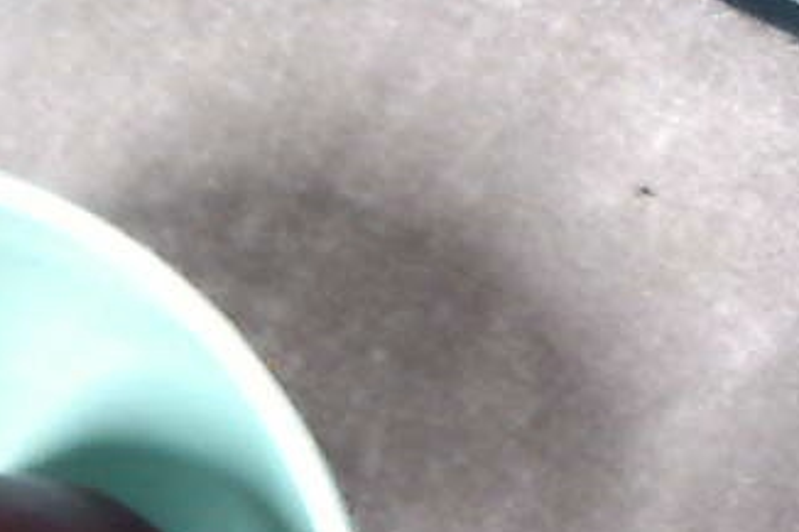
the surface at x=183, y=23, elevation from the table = 0.000 m
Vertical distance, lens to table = 0.158 m
